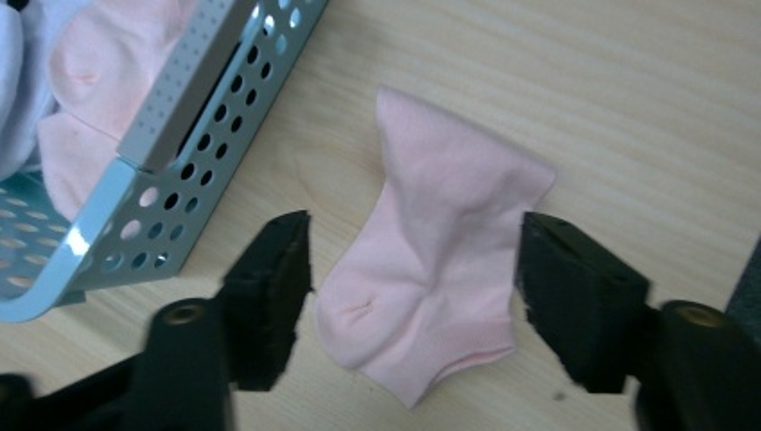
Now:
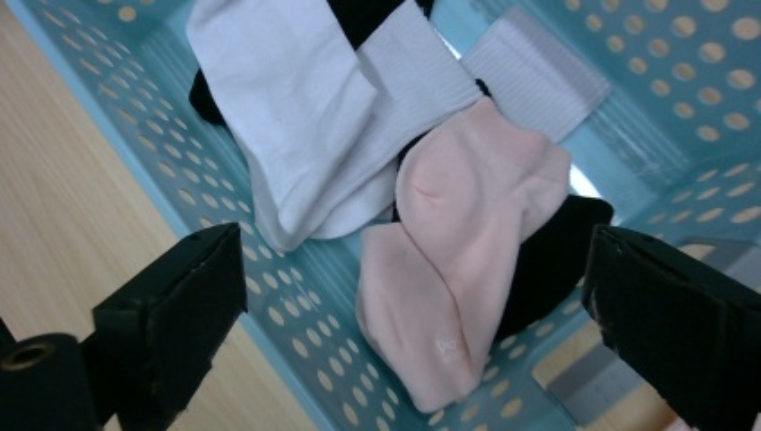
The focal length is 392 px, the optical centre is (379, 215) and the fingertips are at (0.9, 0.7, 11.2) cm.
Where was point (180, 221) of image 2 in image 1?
out of view
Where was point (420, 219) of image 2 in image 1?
[82, 100]
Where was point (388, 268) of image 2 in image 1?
[62, 148]
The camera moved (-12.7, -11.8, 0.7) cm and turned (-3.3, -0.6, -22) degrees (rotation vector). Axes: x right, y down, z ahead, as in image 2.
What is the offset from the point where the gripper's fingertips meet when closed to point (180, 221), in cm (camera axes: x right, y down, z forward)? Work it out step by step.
Same point in image 1: out of view, so can't triangulate
Depth by eye ≈ 14.0 cm
Right of the camera = (x - centre x) * depth / focal length = (180 - 379) * 14.0 / 392 = -7.1 cm
Down from the camera = (y - centre y) * depth / focal length = (221 - 215) * 14.0 / 392 = 0.2 cm
Offset = (right, down, depth) - fingertips = (-7.1, 0.2, 14.0) - (0.9, 0.7, 11.2) = (-8.0, -0.5, 2.8) cm
Would the fingertips close on that exact spot? no
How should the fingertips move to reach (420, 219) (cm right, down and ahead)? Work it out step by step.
Same point in image 1: (82, 100)
Lens distortion: small
Corrected for the turn = (82, 100) rotated by (3.3, 0.6, 22) degrees = (151, -29)
Shift in x = 151 - 420 = -269 px
Pixels from centre = 151 - 379 = -228 px
Depth = (focal length * move right - pixels from centre * move ahead) / shift = (392 * (-12.7) - (-228) * 0.7) / (-269) = (-4978.4 - (-159.6)) / (-269) = -4818.8 / (-269) = 17.9 cm
Right of the camera = (x - centre x) * depth / focal length = (420 - 379) * 17.9 / 392 = 1.9 cm
Down from the camera = (y - centre y) * depth / focal length = (219 - 215) * 17.9 / 392 = 0.2 cm
Offset = (right, down, depth) - fingertips = (1.9, 0.2, 17.9) - (0.9, 0.7, 11.2) = (1.0, -0.5, 6.7) cm
Would the fingertips close on that exact spot? no
